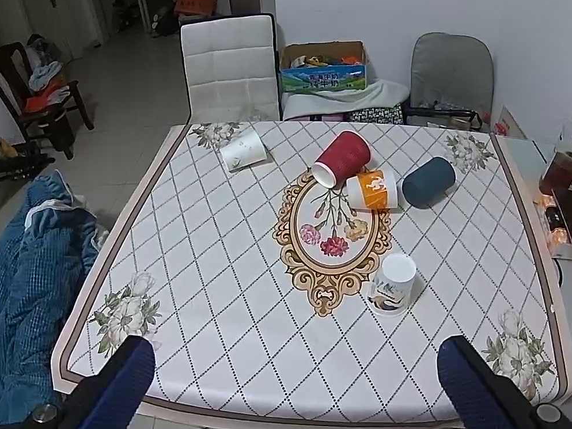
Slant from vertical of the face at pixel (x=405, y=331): 90 degrees
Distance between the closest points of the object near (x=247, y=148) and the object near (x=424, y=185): 29.6 centimetres
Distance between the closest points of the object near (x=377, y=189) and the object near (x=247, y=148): 20.6 centimetres
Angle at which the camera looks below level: 47 degrees
